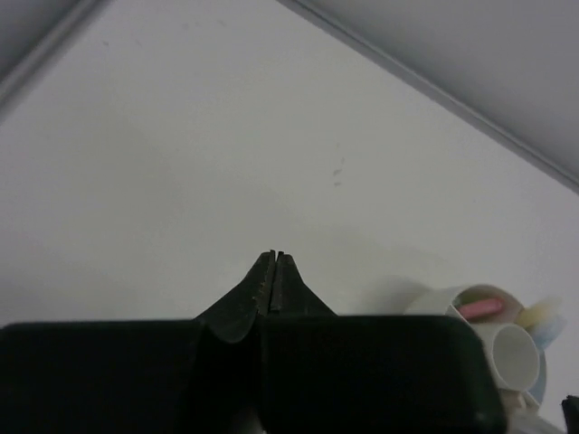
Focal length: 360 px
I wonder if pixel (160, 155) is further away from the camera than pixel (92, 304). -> yes
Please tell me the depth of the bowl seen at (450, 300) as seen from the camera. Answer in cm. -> 35.6 centimetres
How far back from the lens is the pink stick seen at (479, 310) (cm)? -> 38.6 centimetres
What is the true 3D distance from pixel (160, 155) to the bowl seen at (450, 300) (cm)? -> 34.0 centimetres
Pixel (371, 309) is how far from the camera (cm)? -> 42.0 centimetres
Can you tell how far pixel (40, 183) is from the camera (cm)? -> 34.0 centimetres
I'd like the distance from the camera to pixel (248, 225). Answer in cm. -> 39.8 centimetres
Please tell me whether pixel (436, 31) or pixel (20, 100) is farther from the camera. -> pixel (436, 31)
